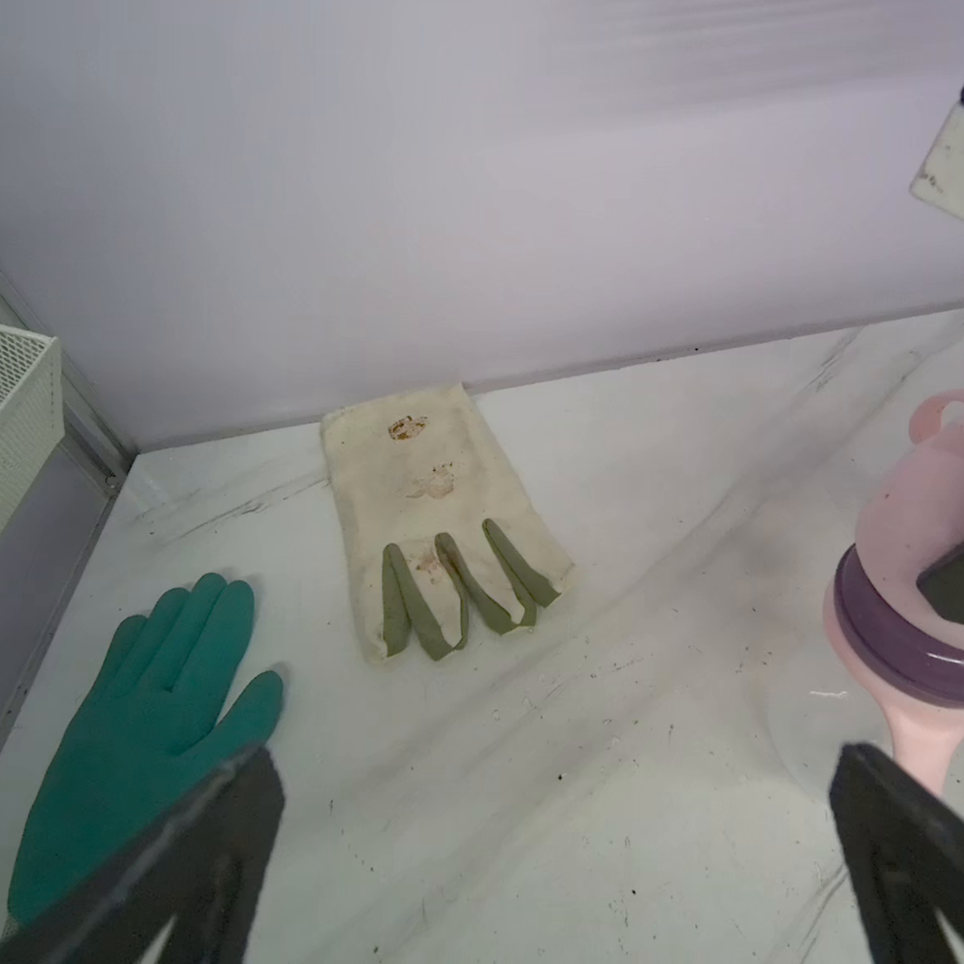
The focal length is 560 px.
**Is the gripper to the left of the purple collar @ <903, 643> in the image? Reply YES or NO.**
YES

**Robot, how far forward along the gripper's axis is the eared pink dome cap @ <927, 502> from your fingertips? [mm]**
Something like 95 mm.

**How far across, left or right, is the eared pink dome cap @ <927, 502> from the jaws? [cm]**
12 cm to the right to line up with the eared pink dome cap @ <927, 502>.

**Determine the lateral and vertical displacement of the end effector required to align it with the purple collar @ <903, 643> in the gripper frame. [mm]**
The sideways and vertical offset from the gripper's axis to the purple collar @ <903, 643> is 118 mm to the right and 53 mm down.

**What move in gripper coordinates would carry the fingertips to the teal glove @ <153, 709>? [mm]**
In the gripper frame, the offset from the fingertips to the teal glove @ <153, 709> is 238 mm to the left, 178 mm down and 165 mm forward.

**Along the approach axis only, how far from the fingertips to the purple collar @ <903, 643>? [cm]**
8 cm ahead.

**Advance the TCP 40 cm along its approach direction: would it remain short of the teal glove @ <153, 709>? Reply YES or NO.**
NO

